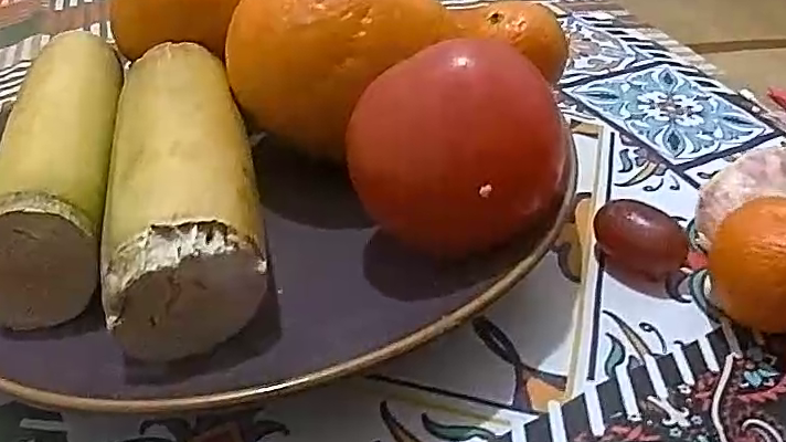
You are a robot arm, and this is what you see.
How much is the width of the red tomato?
=> roughly 47mm
Which one is more distant from the lens: the round dark-purple plate or the red tomato?
=> the round dark-purple plate
